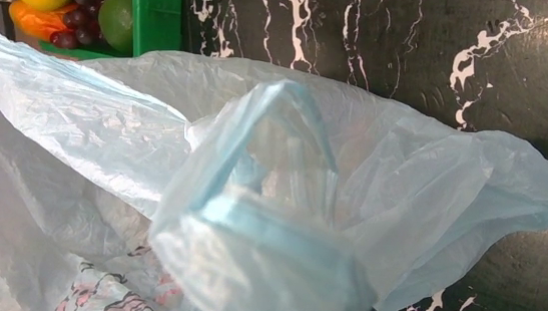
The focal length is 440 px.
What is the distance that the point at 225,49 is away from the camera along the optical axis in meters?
0.461

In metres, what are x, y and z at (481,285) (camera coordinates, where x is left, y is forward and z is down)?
(-0.155, 0.305, 0.097)

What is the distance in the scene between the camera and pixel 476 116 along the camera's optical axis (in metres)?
0.296

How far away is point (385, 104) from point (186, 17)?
270mm

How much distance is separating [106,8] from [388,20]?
310mm

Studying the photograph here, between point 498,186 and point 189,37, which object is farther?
point 189,37

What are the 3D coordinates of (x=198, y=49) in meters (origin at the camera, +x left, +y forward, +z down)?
(0.080, 0.491, -0.113)

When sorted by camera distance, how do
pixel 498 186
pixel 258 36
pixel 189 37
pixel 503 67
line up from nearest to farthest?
pixel 498 186 → pixel 503 67 → pixel 258 36 → pixel 189 37

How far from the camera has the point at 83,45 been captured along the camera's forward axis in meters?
0.548

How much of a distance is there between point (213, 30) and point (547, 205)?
357 millimetres

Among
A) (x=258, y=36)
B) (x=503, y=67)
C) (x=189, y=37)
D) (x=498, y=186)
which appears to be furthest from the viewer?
(x=189, y=37)

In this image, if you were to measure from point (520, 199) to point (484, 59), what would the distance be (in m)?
0.104

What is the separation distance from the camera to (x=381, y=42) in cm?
34.1

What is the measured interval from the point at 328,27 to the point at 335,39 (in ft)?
0.042

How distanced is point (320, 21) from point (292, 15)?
32mm

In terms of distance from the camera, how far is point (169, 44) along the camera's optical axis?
0.494 metres

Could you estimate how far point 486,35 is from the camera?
0.287m

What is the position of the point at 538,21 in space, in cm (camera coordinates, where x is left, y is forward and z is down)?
(-16.5, 26.4, -8.4)

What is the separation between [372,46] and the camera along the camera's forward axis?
0.347 m

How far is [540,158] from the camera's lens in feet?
0.794

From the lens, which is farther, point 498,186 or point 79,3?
point 79,3

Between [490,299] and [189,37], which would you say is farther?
[189,37]

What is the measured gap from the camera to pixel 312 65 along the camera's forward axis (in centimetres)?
38.9
